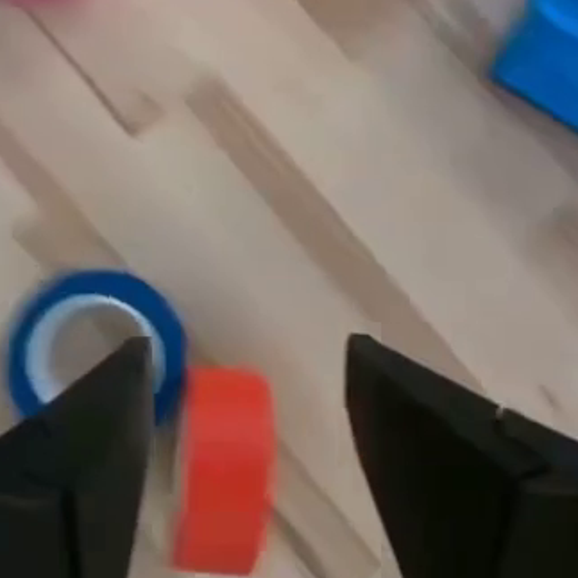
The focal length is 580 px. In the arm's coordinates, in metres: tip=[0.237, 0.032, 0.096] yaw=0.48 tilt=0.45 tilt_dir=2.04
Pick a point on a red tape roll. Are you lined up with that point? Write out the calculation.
Red tape roll: pixel (224, 466)
Where the gripper would land: (235, 349)
Error right in the image ≈ -0.006 m
Error up in the image ≈ -0.029 m
Image right, in the arm's axes = (cos(yaw), sin(yaw)) = (cos(0.48), sin(0.48)) = (0.887, 0.462)
Image up, in the arm's axes = (-sin(yaw), cos(yaw)) = (-0.462, 0.887)
Move = error right × image right + error up × image up = -0.006 × (0.887, 0.462) + (-0.029) × (-0.462, 0.887) = (0.008, -0.028) m
Goal = tip + move = (0.237, 0.032) + (0.008, -0.028) = (0.245, 0.004) m
Distance to move = √(0.008² + (-0.028)²) = 0.029 m
Lined up (within 0.02 m)? 0.029 ≥ 0.02, so no
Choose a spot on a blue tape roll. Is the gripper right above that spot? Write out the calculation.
Blue tape roll: pixel (92, 344)
Where the gripper would land: (235, 349)
Error right in the image ≈ -0.054 m
Error up in the image ≈ 0.001 m
Image right, in the arm's axes = (cos(yaw), sin(yaw)) = (cos(0.48), sin(0.48)) = (0.887, 0.462)
Image up, in the arm's axes = (-sin(yaw), cos(yaw)) = (-0.462, 0.887)
Move = error right × image right + error up × image up = -0.054 × (0.887, 0.462) + 0.001 × (-0.462, 0.887) = (-0.048, -0.024) m
Goal = tip + move = (0.237, 0.032) + (-0.048, -0.024) = (0.189, 0.008) m
Distance to move = √((-0.048)² + (-0.024)²) = 0.054 m
Lined up (within 0.02 m)? 0.054 ≥ 0.02, so no
